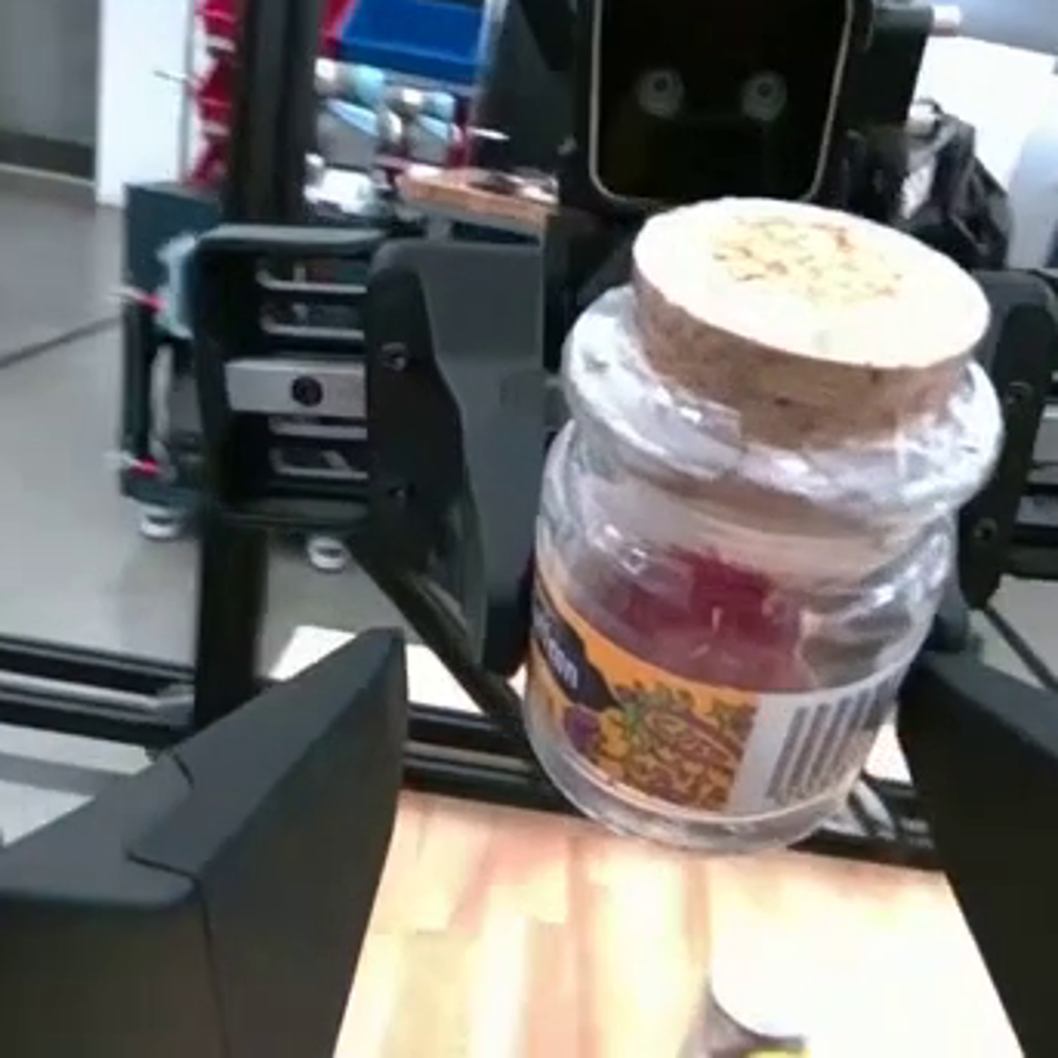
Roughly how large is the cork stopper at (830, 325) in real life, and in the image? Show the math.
Real size ≈ 2.7 cm
Opposite edges: (640, 325), (985, 325)
Size in pixels = 985 - 640 = 345 px
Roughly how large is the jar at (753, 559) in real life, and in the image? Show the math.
Real size ≈ 6.4 cm
Opposite edges: (705, 850), (812, 208)
Size in pixels = sqrt((812 - 705)^2 + (850 - 208)^2) = 651 px
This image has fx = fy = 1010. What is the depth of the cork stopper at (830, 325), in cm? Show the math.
Distance from the camera = focal length * real size / size in pixels = 1010 * 2.7 / 345 = 7.9 cm
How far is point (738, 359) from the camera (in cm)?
7.4
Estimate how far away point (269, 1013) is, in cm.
7.0
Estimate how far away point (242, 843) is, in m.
0.064
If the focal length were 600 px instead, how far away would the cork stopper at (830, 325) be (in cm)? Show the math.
Distance from the camera = focal length * real size / size in pixels = 600 * 2.7 / 345 = 4.7 cm
